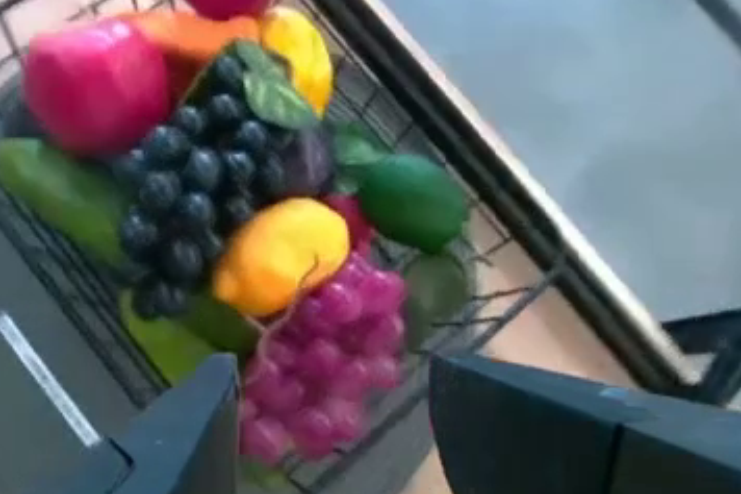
[request] Numbering them 1 and 2 from the left in this photo, which gets number 1, the long green cucumber or the yellow lemon?
[reply] the long green cucumber
[request] Suppose the yellow lemon is pushed on its right side, camera view. Does it slide toward the long green cucumber?
[reply] yes
